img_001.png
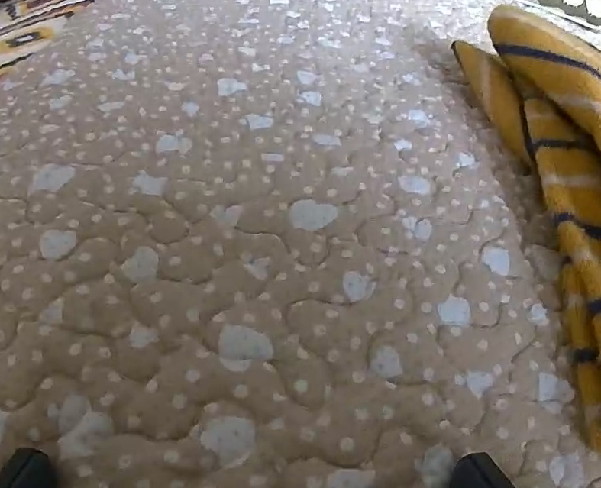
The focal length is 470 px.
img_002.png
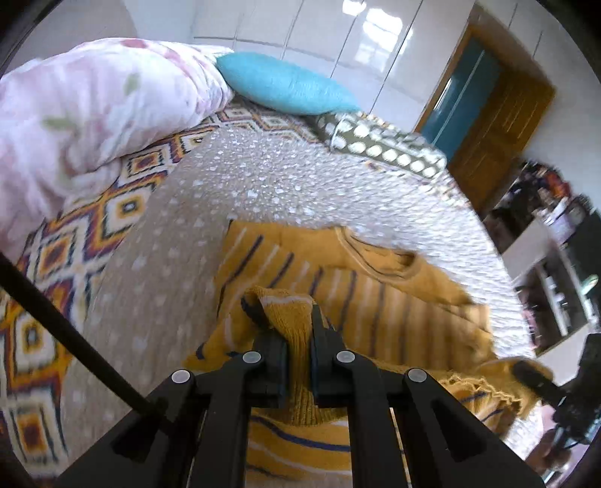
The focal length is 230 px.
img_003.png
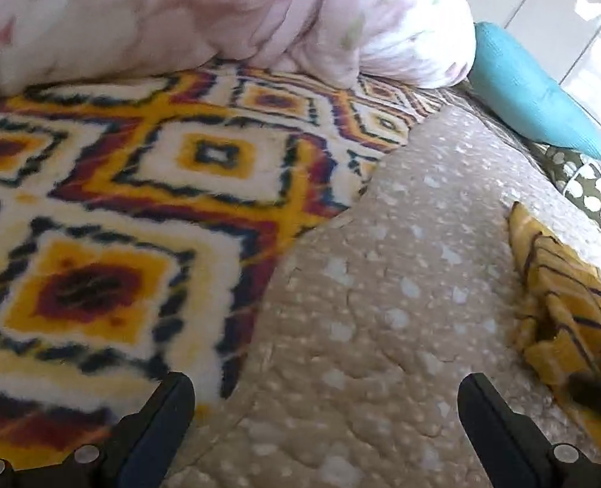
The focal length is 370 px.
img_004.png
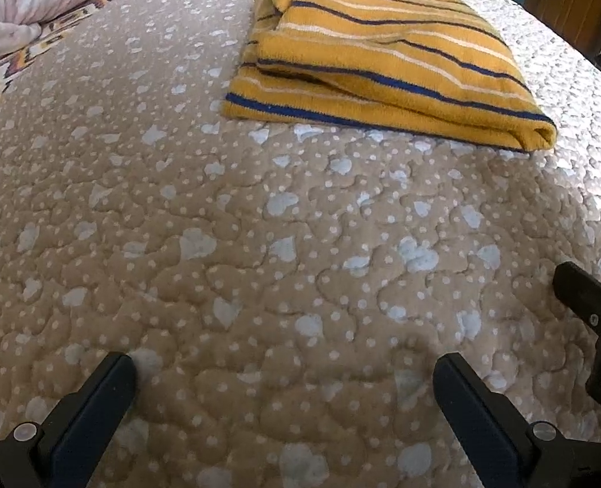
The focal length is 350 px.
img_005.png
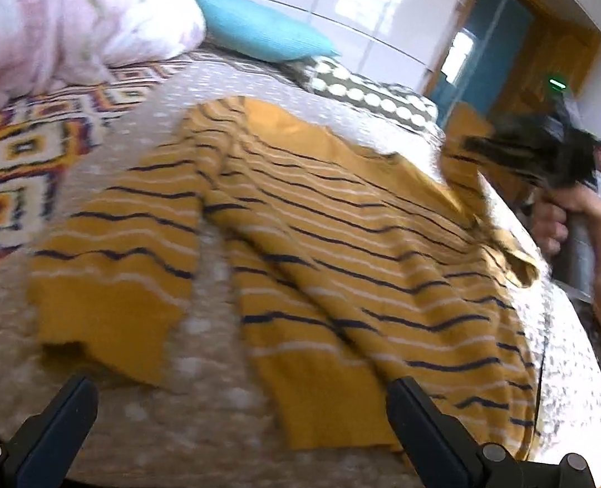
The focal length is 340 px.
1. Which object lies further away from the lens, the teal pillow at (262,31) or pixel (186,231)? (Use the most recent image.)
teal pillow at (262,31)
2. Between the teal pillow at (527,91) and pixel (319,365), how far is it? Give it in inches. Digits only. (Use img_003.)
28.9
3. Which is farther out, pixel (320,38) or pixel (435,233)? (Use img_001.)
pixel (320,38)
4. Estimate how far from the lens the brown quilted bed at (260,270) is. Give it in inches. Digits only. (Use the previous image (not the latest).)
5.5
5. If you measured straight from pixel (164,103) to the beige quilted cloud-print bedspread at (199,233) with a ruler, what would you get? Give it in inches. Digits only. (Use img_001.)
3.4
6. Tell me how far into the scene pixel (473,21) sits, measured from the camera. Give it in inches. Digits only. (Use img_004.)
8.5
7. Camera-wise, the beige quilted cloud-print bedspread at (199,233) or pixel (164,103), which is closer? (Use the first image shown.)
beige quilted cloud-print bedspread at (199,233)
